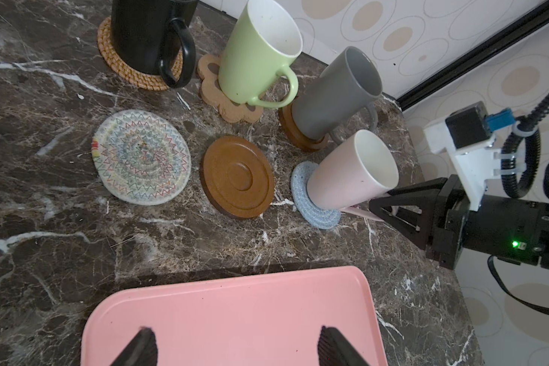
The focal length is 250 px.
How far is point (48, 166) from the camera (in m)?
0.237
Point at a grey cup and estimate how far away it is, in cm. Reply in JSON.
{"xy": [346, 88], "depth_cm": 34.7}
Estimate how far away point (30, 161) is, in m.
0.231
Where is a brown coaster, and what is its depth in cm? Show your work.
Location: (236, 173)
Opposite edges: (213, 142), (260, 213)
Apparent size = sqrt((260 - 213)**2 + (213 - 142)**2) = 85 px
Actual size ~ 10.6 cm
Depth = focal length * actual size / apparent size = 250 * 10.6 / 85 = 31.2 cm
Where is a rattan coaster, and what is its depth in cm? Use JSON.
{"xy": [144, 80], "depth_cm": 31.0}
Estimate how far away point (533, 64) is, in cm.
54.7
